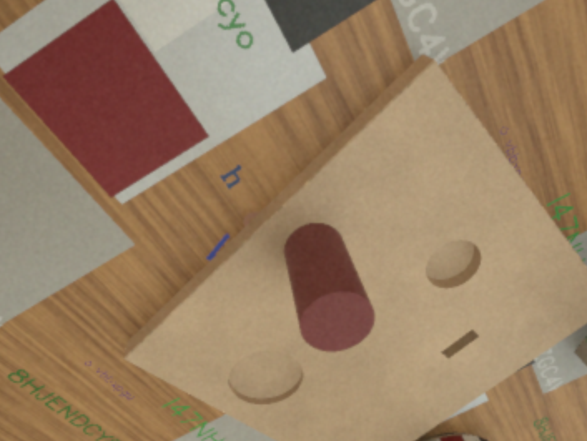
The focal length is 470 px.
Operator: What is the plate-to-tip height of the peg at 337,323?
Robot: approx. 41 mm
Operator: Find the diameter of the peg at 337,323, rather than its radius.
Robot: approx. 22 mm
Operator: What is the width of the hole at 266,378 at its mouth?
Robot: approx. 32 mm
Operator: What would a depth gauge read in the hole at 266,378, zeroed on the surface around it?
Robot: approx. 3 mm
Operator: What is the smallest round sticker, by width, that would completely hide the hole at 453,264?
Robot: approx. 22 mm
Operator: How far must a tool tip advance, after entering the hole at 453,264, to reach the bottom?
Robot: approx. 6 mm
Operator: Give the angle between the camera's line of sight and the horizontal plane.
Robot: approx. 62 deg
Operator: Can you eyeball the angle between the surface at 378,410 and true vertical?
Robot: approx. 90 deg
